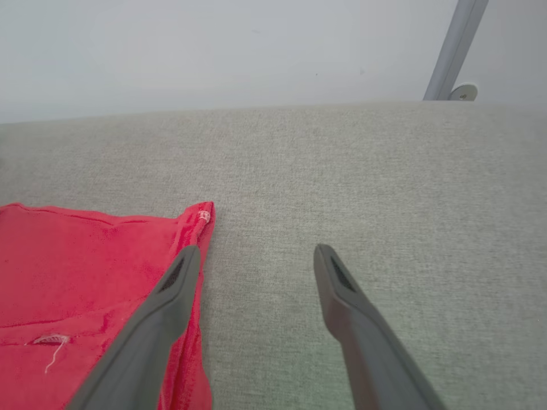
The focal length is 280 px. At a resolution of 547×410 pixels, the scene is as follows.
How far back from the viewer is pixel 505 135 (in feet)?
0.873

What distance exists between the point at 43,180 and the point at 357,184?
293mm

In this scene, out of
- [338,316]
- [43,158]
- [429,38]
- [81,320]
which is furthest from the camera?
[429,38]

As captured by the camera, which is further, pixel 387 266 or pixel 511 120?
pixel 511 120

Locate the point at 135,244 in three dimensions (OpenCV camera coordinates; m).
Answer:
(-0.099, 0.028, 0.193)

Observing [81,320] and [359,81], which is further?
[359,81]

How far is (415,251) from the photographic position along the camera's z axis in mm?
190

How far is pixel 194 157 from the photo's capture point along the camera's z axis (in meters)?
0.257

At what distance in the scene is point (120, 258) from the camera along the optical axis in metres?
0.189

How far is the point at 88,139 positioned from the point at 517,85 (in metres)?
0.643

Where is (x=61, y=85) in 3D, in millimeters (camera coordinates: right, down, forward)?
(-347, -198, 425)

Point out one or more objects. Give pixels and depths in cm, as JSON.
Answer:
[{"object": "garment", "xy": [29, 274], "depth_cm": 18.3}, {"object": "metal pole", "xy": [456, 52], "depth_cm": 42.2}]

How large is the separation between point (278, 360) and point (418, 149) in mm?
207

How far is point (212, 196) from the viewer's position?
224mm

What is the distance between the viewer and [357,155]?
24.9 cm

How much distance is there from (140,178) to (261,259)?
0.139 m

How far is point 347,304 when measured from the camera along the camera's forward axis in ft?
0.269

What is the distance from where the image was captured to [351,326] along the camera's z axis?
0.254 ft
